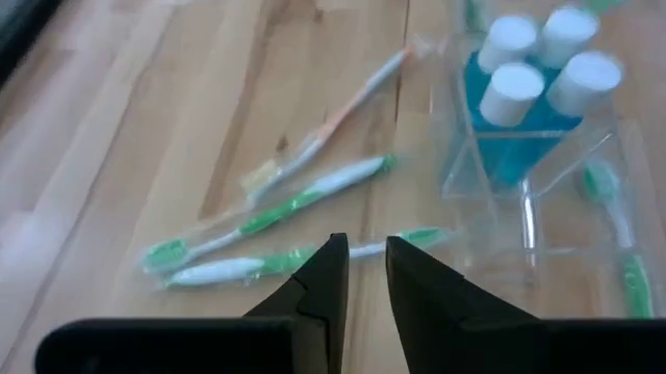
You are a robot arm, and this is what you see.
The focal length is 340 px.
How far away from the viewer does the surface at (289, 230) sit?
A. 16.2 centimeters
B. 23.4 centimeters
B
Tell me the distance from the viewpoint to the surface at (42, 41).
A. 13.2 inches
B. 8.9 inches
A
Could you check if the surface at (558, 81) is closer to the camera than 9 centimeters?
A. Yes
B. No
B
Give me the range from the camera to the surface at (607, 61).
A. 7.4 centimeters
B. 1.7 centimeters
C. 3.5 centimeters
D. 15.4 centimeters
D
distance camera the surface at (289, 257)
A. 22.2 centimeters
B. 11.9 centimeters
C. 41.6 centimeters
A
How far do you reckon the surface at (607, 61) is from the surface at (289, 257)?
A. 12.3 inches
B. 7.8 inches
B
